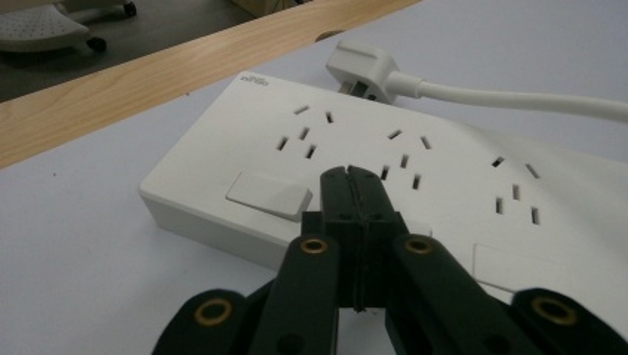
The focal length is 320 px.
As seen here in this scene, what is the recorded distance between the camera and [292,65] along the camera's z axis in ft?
0.715

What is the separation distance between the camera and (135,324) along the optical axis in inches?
4.44

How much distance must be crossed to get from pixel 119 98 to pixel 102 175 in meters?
0.096

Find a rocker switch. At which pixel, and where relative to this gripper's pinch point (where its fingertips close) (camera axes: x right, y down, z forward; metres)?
(268, 195), offset (-0.026, -0.001, 0.002)

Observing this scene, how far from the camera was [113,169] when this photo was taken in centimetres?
15.7

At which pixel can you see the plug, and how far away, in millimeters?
[360, 68], 162 millimeters

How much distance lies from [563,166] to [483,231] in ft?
0.180

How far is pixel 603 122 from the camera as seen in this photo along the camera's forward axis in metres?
0.192

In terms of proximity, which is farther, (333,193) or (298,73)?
(298,73)

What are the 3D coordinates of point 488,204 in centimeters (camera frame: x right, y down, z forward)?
(6.5, 1.0, 11.9)

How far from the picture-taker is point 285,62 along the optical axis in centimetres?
22.0

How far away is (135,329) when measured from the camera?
11.2 centimetres

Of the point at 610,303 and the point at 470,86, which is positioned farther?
the point at 470,86

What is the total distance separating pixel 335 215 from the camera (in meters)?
0.081

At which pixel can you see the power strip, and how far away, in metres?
(445, 178), 0.127 metres

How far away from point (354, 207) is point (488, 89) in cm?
17.6

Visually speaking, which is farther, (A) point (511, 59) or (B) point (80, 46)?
(B) point (80, 46)

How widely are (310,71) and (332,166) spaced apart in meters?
0.109

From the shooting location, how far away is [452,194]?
12.2 centimetres

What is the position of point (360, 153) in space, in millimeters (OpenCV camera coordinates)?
(19, -10, 133)
